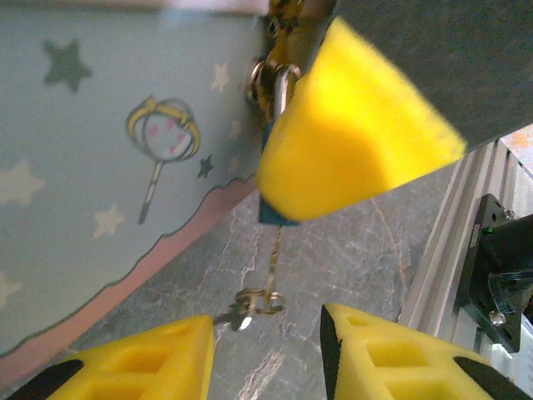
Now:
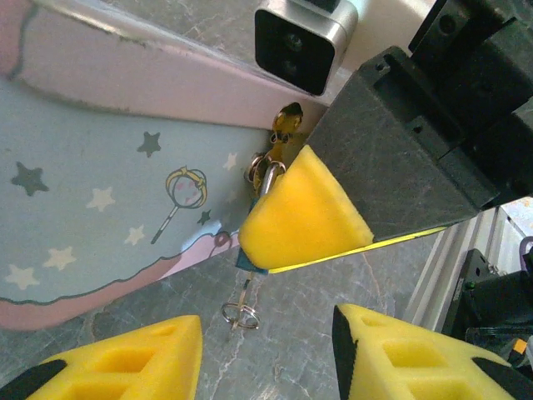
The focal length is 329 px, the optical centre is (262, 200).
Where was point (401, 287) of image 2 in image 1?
[416, 235]
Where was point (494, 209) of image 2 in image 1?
[504, 155]
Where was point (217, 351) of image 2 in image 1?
[214, 308]
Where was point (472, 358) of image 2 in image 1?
on the gripper
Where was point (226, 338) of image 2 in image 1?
[224, 294]
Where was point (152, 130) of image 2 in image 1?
moved
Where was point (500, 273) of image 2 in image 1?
[515, 218]
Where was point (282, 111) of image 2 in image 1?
out of view
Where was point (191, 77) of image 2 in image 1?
out of view
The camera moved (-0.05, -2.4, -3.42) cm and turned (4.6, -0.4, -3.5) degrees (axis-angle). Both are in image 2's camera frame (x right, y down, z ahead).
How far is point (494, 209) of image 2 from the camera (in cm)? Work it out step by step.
Match in image 1: (504, 155)
Lens distortion: small
Without the rotation = (504, 155) rotated by (-4.6, 0.4, 3.5) degrees = (508, 196)
Shift in x = 508 - 494 = 14 px
Pixels from centre = 508 - 262 = 246 px
Depth = (focal length × move right - pixels from centre × move ahead) / shift = (329 × (-0.05) - 246 × (-3.42)) / 14 = (-16.45 - (-841.32)) / 14 = 824.87 / 14 = 58.9 cm
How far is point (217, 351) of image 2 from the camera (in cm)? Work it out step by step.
Match in image 1: (214, 308)
Lens distortion: small
Without the rotation = (214, 308) rotated by (-4.6, 0.4, 3.5) degrees = (207, 335)
Shift in y = 335 - 351 = -16 px
Pixels from centre = 335 - 200 = 135 px
Depth = (focal length × move down - pixels from centre × move ahead) / shift = (329 × (-2.4) - 135 × (-3.42)) / (-16) = (-789.6 - (-461.7)) / (-16) = -327.9 / (-16) = 20.5 cm
